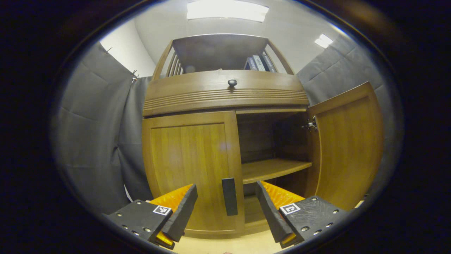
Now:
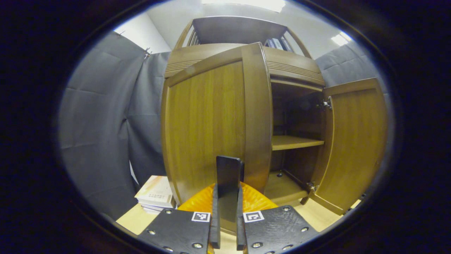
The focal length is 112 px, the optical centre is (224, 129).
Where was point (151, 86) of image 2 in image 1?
[138, 114]
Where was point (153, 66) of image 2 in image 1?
[140, 92]
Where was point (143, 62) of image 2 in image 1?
[131, 87]
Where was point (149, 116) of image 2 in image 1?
[138, 144]
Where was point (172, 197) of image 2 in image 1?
hidden
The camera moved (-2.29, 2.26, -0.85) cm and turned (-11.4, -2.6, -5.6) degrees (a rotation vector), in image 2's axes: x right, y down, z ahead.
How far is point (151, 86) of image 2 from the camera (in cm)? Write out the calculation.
Match in image 1: (138, 114)
Lens distortion: too large to triangulate
Depth by eye ~ 36.1 cm
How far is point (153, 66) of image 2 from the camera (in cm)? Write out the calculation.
Match in image 1: (140, 92)
Lens distortion: too large to triangulate
Depth by eye ~ 36.9 cm
